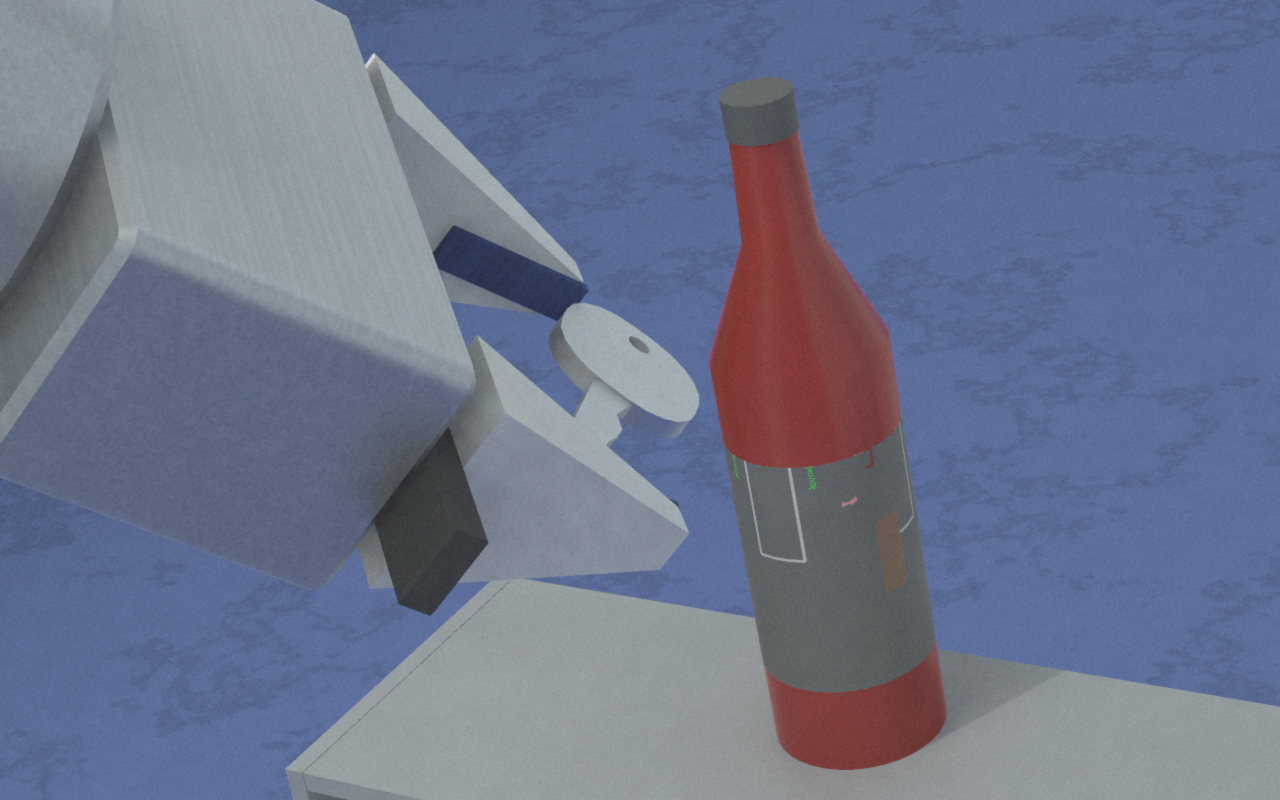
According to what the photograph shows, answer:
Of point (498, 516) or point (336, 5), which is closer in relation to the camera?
point (498, 516)

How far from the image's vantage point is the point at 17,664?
269.6 centimetres

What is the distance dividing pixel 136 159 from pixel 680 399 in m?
0.122

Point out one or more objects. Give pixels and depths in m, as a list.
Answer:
- key (621, 375): 0.476 m

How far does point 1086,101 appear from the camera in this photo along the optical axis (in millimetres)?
3410

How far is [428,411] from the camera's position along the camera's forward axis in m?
0.399

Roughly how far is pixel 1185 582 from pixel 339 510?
2136 millimetres

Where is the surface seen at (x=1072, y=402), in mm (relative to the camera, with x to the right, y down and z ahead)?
(393, 2, 2789)

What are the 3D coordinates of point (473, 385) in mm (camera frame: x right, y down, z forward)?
(-22, -2, 400)

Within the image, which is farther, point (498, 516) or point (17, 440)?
point (498, 516)

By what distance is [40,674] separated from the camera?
8.769 feet

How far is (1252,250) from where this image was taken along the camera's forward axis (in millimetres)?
3003

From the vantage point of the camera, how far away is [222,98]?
41.7cm

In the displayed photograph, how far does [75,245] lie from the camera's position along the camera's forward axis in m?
0.383

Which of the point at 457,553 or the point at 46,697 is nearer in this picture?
the point at 457,553

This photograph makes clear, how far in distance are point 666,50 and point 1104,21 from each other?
1.777 ft

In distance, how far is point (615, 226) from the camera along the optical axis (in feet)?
10.916

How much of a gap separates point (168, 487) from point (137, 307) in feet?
0.096
